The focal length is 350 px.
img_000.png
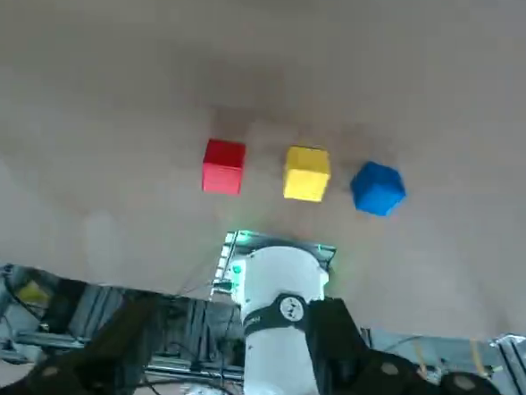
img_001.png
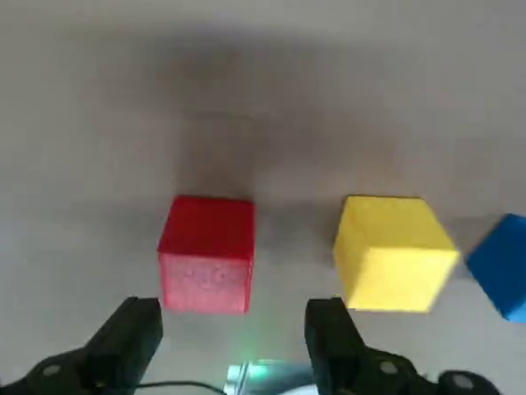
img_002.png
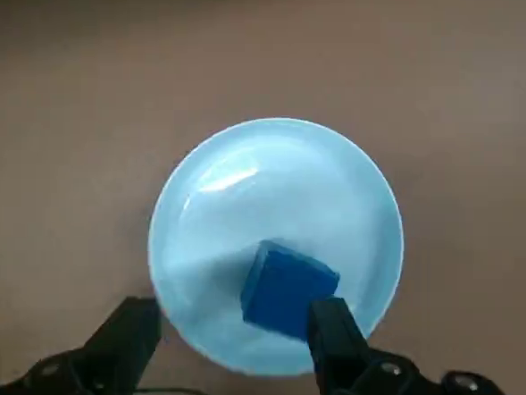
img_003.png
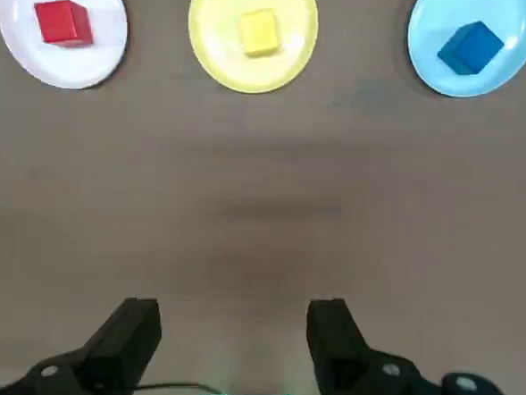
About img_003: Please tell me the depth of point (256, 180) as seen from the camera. 57.1cm
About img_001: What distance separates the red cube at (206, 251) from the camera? 17.2cm
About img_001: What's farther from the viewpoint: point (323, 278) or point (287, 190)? Point (323, 278)
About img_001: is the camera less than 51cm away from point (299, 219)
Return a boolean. True
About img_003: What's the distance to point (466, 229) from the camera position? 59.6cm
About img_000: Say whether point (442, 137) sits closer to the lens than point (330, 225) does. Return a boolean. True
